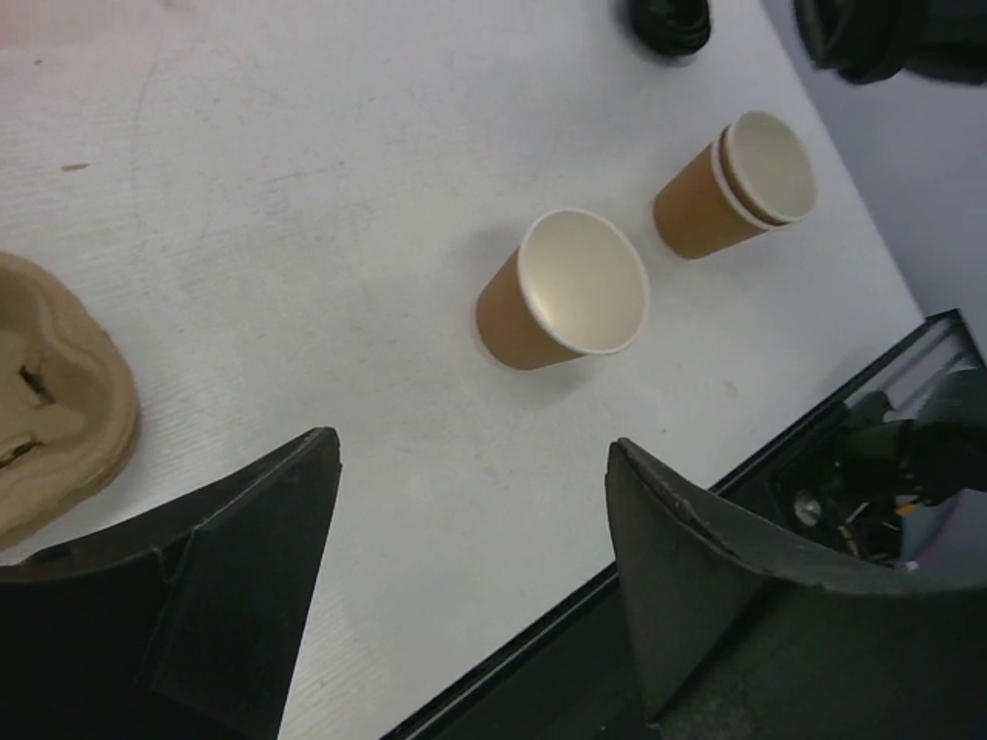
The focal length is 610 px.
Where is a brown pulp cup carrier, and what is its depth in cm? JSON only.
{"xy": [70, 407], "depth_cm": 25.3}
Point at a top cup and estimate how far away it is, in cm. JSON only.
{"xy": [765, 158], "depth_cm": 42.5}
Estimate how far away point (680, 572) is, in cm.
8.9
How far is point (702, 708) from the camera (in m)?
0.079
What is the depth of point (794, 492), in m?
0.497
